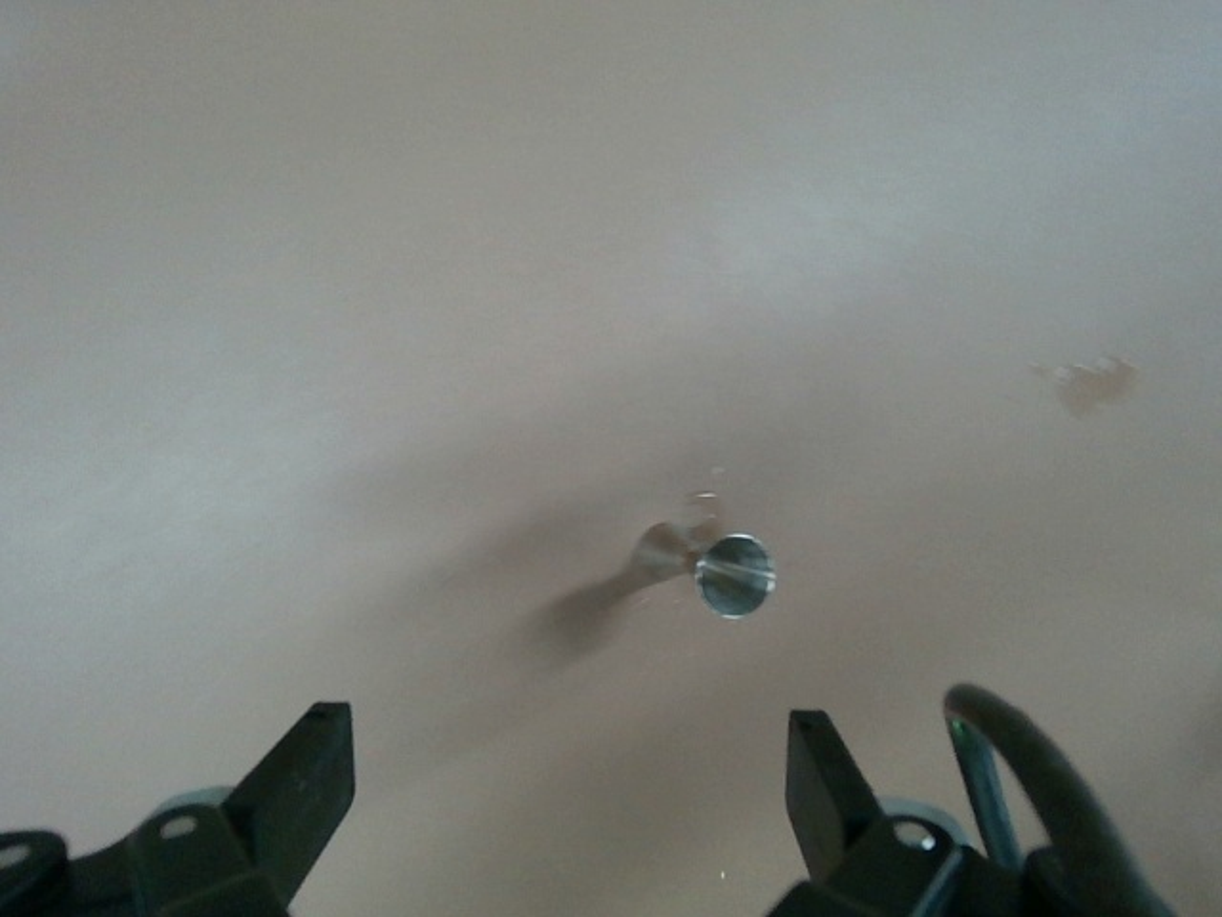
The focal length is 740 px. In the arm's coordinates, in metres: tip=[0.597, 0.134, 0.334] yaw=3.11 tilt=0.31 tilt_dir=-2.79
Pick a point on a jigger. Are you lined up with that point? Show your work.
Jigger: at (730, 575)
Going straight down, the gripper lands at: (456, 575)
Offset right in the image: about 0.154 m
Offset up in the image: about 0.002 m
Image right, in the arm's axes = (cos(yaw), sin(yaw)) = (cos(3.11), sin(3.11)) = (-1.000, 0.032)
Image up, in the arm's axes = (-sin(yaw), cos(yaw)) = (-0.032, -1.000)
Move = offset right * image right + offset up * image up = 0.154 * (-1.000, 0.032) + 0.002 * (-0.032, -1.000) = (-0.154, 0.003) m
Goal = tip + move = (0.597, 0.134) + (-0.154, 0.003) = (0.443, 0.137) m
Distance to move = sqrt((-0.154)^2 + 0.003^2) = 0.154 m
Lined up (within 0.02 m)? 0.154 >= 0.02, so no
